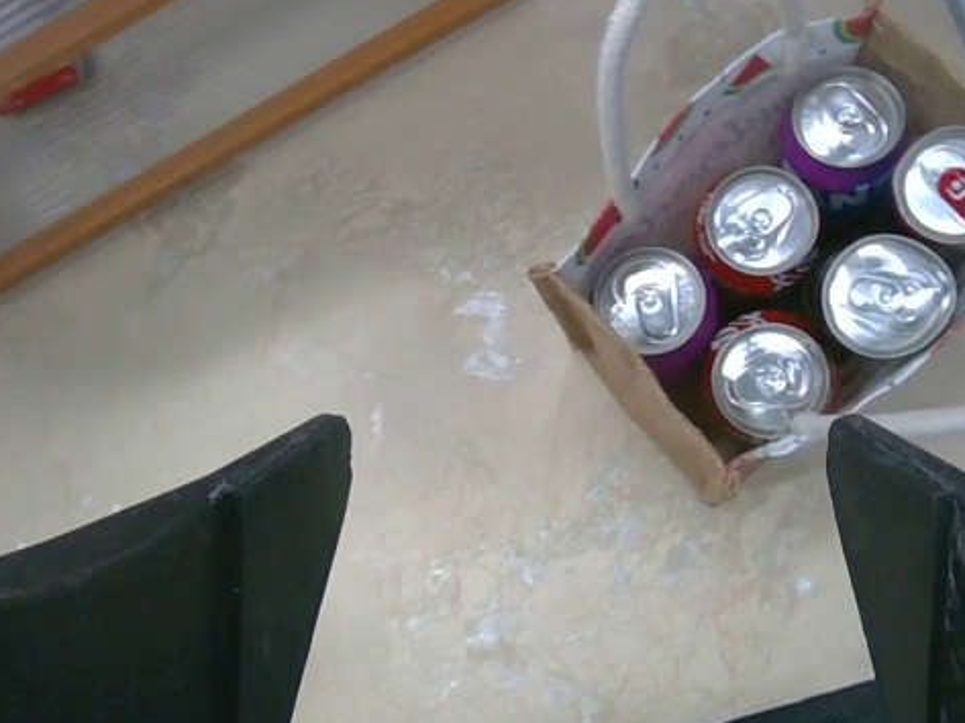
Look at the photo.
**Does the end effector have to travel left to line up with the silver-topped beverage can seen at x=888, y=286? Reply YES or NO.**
NO

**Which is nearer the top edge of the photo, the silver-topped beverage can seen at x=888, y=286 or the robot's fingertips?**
the silver-topped beverage can seen at x=888, y=286

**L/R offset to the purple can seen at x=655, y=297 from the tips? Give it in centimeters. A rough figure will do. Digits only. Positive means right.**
+3

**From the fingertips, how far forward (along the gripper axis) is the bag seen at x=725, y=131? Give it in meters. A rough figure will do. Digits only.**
0.26

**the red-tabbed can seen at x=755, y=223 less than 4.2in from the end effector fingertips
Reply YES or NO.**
NO

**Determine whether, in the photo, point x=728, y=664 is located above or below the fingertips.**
below

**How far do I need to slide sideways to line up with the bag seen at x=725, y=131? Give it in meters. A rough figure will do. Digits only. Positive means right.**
+0.07

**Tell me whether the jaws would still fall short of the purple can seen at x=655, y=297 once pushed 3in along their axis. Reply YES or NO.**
YES

